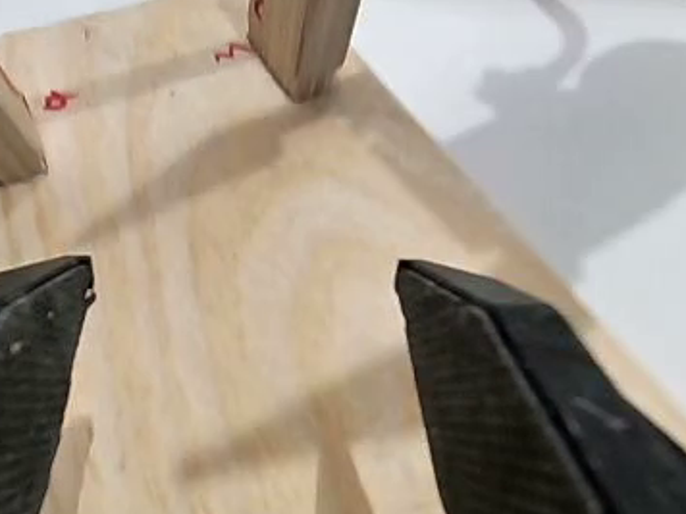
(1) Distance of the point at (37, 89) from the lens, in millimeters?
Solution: 169mm.
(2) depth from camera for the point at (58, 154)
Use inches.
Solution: 6.2in.
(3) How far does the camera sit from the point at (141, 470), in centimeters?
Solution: 11.4cm.
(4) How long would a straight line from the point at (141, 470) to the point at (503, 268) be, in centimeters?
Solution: 10.5cm.
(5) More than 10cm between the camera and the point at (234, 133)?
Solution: Yes.
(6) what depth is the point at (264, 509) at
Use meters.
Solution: 0.114m.
